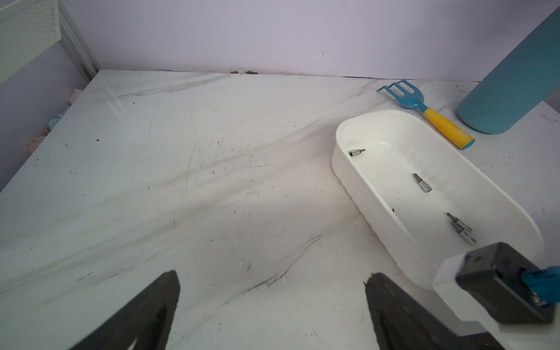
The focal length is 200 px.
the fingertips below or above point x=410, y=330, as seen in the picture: Above.
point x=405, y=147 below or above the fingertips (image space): Above.
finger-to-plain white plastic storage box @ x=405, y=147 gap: 36 cm.
